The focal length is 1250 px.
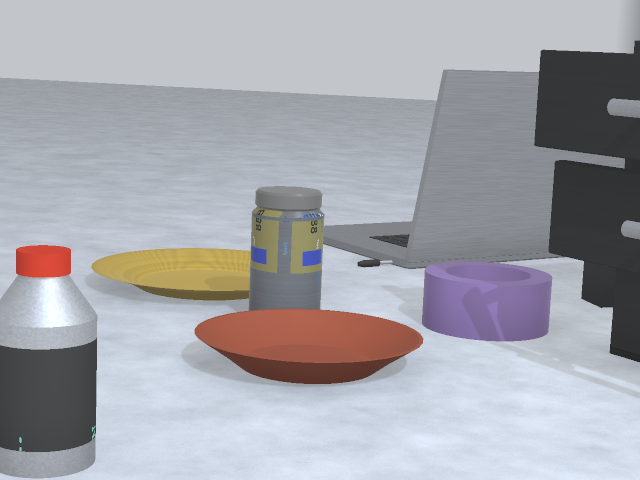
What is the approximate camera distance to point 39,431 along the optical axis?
0.682 metres

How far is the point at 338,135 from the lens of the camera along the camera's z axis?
10.651 feet

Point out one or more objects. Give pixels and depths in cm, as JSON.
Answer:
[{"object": "bottle", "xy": [46, 369], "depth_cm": 67.7}]

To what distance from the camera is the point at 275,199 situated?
1053 mm

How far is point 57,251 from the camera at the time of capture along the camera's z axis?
0.692m

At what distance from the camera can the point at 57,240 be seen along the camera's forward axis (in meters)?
1.459

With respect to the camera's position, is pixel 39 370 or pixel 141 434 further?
pixel 141 434

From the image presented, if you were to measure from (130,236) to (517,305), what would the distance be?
23.98 inches

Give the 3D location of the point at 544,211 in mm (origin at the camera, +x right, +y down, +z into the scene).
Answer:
(259, -33, 1442)

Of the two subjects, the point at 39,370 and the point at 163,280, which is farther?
the point at 163,280

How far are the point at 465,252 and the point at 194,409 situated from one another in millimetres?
636

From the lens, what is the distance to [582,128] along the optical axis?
0.886 m

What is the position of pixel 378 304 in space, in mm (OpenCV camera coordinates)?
(55, 61, 1178)

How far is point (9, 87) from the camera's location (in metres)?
5.056

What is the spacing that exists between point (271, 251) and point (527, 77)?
43.5cm

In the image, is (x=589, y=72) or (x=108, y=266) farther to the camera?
(x=108, y=266)

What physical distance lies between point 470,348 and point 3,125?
231.0 centimetres

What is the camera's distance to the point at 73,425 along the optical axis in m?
0.691
